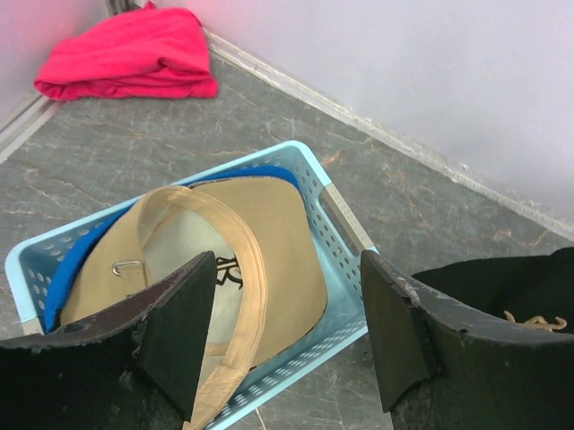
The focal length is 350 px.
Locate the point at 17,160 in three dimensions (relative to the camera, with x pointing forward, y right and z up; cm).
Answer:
(39.7, -31.5, 6.2)

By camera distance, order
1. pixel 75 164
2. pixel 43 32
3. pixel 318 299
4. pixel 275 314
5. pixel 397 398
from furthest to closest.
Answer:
pixel 43 32 → pixel 75 164 → pixel 318 299 → pixel 275 314 → pixel 397 398

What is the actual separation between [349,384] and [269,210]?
20.7 centimetres

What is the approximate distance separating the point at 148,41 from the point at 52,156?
186 mm

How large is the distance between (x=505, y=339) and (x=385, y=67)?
44.3 cm

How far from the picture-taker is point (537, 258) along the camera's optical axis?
28.9cm

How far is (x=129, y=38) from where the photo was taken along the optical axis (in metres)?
0.457

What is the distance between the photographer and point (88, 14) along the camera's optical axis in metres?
0.511

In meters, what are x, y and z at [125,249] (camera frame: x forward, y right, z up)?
(0.253, -0.122, -0.026)

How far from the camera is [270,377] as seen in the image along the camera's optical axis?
1.095ft

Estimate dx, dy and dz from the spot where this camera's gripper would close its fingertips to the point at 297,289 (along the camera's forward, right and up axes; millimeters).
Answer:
(223, 7, -61)

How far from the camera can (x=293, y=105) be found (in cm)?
51.6

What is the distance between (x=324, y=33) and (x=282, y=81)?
101mm

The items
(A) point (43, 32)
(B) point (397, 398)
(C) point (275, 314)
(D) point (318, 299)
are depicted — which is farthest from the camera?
(A) point (43, 32)

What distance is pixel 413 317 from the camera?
8.4 cm

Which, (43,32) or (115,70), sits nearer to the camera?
(115,70)

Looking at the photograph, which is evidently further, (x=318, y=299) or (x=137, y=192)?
(x=137, y=192)

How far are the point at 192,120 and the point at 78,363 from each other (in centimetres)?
45.3

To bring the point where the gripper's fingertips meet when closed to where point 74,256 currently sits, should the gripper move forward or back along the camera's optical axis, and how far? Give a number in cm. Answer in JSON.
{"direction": "forward", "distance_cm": 10.9}

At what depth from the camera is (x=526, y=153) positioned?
1.470 ft

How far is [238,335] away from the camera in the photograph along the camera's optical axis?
0.334 m

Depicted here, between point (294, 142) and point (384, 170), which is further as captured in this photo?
point (384, 170)

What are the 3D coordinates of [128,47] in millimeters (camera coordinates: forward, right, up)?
(434, -205, 209)

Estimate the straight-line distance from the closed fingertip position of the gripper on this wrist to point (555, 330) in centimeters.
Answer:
21.6

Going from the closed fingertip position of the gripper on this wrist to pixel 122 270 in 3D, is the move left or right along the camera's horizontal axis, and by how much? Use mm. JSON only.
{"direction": "left", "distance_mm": 121}

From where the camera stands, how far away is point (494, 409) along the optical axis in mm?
56

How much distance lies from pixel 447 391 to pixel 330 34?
45.4 centimetres
